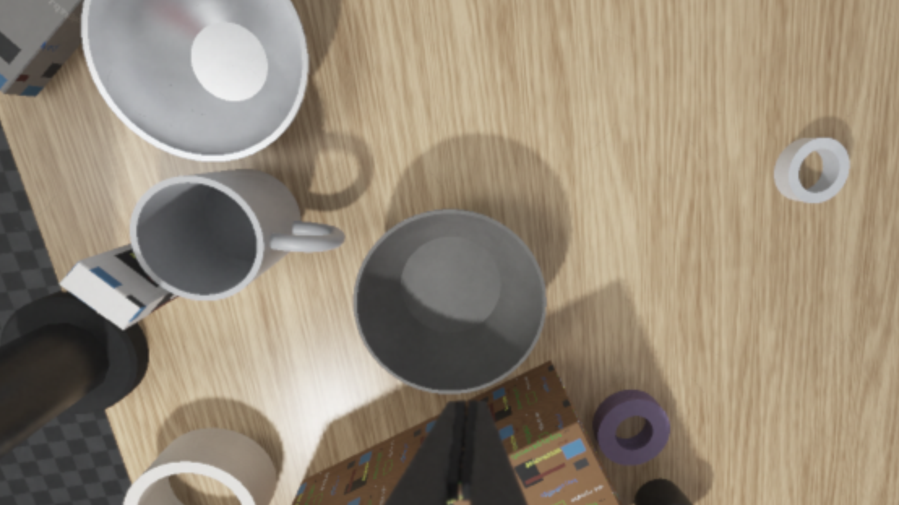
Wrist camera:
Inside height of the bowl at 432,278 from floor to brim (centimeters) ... 5.2
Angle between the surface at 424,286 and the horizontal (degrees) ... 0
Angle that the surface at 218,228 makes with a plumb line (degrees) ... 89
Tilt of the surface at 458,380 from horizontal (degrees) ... 79
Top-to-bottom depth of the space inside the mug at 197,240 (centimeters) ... 8.5
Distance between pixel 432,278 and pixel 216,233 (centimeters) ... 15.6
